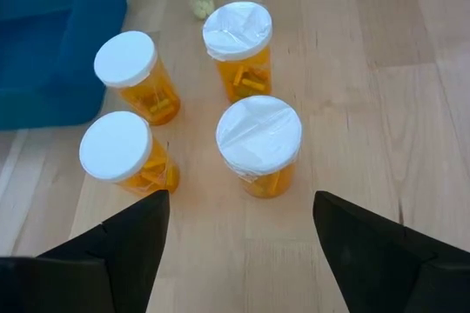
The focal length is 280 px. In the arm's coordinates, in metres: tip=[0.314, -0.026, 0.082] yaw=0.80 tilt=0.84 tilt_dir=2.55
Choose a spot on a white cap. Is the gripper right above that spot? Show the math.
White cap: pixel (238, 24)
Spot straight below the gripper: (257, 249)
Error right in the image ≈ 0.003 m
Error up in the image ≈ 0.129 m
Image right, in the arm's axes = (cos(yaw), sin(yaw)) = (cos(0.80), sin(0.80)) = (0.697, 0.717)
Image up, in the arm's axes = (-sin(yaw), cos(yaw)) = (-0.717, 0.697)
Move = error right · image right + error up · image up = 0.003 · (0.697, 0.717) + 0.129 · (-0.717, 0.697) = (-0.090, 0.092) m
Goal = tip + move = (0.314, -0.026) + (-0.090, 0.092) = (0.224, 0.066) m
Length of the move = √((-0.090)² + 0.092²) = 0.129 m
Lined up (within 0.02 m)? 0.129 ≥ 0.02, so no
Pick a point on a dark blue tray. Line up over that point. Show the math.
Dark blue tray: pixel (17, 46)
Spot straight below the gripper: (257, 249)
Error right in the image ≈ -0.272 m
Error up in the image ≈ 0.247 m
Image right, in the arm's axes = (cos(yaw), sin(yaw)) = (cos(0.80), sin(0.80)) = (0.697, 0.717)
Image up, in the arm's axes = (-sin(yaw), cos(yaw)) = (-0.717, 0.697)
Move = error right · image right + error up · image up = -0.272 · (0.697, 0.717) + 0.247 · (-0.717, 0.697) = (-0.367, -0.023) m
Goal = tip + move = (0.314, -0.026) + (-0.367, -0.023) = (-0.053, -0.049) m
Length of the move = √((-0.367)² + (-0.023)²) = 0.368 m
Already lined up (within 0.02 m)? 0.368 ≥ 0.02, so no
